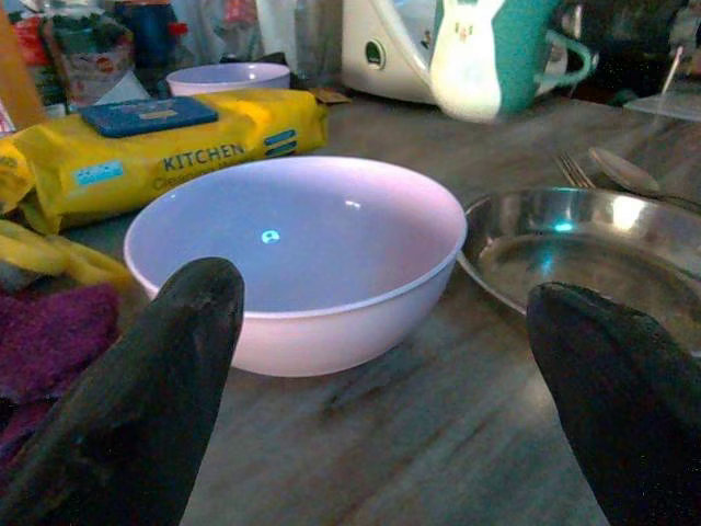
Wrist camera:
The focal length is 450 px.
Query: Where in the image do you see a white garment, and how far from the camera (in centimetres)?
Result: The camera can't see the white garment from here.
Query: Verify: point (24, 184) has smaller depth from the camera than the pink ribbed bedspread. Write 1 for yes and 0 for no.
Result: I can't spot any pink ribbed bedspread.
Query: Find the spoon. Give the pixel, then the depth in centimetres.
Result: (635, 174), 34 centimeters
